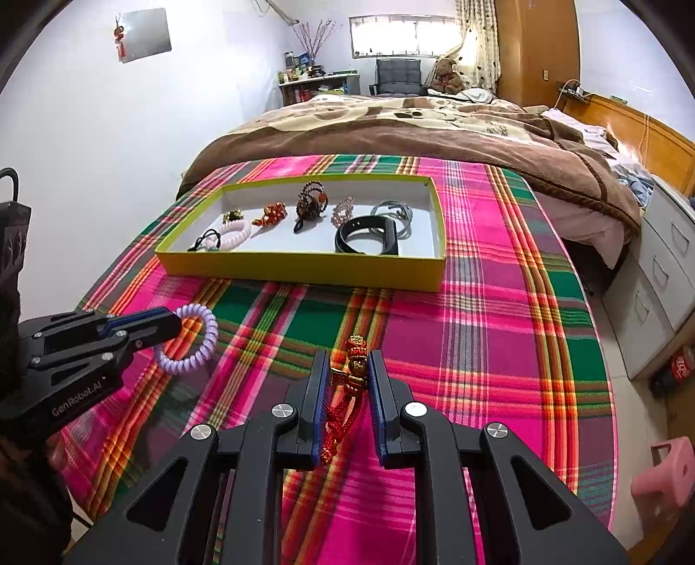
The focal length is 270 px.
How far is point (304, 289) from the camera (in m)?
0.216
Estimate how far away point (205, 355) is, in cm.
14.6
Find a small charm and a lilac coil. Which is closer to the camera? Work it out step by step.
Small charm: pixel (273, 212), depth ≈ 28.3 cm
Lilac coil: pixel (196, 360), depth ≈ 14.3 cm
Depths: 14.3 < 28.3
Closer: lilac coil
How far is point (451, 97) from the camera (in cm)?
183.4
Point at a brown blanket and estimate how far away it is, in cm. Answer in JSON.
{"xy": [546, 151], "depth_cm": 60.2}
